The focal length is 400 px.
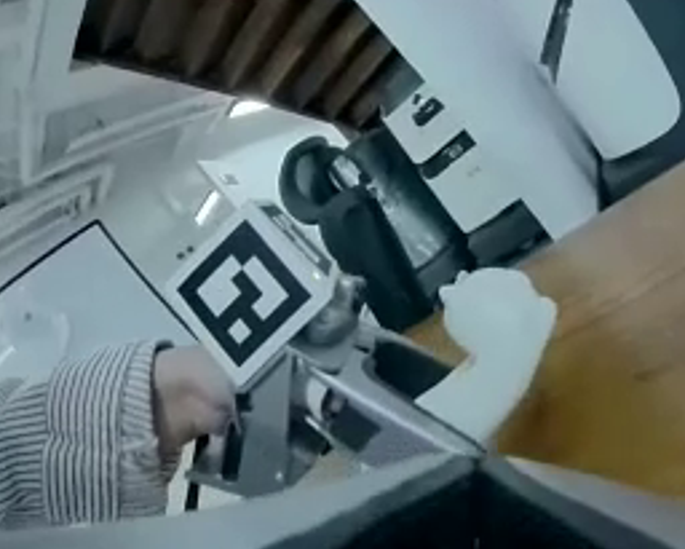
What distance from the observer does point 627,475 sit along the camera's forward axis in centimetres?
16.6

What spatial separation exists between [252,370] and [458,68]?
1210 mm

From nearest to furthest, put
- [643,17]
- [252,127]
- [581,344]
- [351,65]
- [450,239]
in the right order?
[581,344] < [643,17] < [450,239] < [351,65] < [252,127]

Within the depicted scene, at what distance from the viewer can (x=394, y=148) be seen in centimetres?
219.2

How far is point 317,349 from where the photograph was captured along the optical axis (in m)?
0.204

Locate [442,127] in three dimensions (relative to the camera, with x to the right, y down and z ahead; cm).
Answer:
(43.8, -68.6, 176.5)

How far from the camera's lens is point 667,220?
0.301m

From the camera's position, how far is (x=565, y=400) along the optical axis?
256mm

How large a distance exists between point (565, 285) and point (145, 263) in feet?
10.803

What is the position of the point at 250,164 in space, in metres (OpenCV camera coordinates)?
(-0.891, -1.013, 3.875)

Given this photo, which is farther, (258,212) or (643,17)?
(643,17)

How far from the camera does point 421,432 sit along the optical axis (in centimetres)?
18.0

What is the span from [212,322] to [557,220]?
3.729 feet

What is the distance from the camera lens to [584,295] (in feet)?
1.109

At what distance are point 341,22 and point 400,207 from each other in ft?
4.165

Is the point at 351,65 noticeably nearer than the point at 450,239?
No

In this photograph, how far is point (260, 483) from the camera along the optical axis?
0.213 metres

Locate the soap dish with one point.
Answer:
(499,322)
